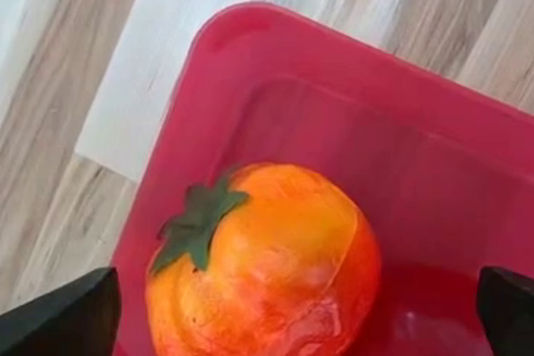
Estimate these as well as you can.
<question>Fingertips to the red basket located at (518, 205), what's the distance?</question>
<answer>Around 13.2 centimeters, I'd say.</answer>
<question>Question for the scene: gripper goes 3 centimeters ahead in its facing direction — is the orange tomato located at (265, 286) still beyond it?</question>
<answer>no</answer>
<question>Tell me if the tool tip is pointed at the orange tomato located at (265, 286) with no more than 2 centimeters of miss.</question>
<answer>yes</answer>
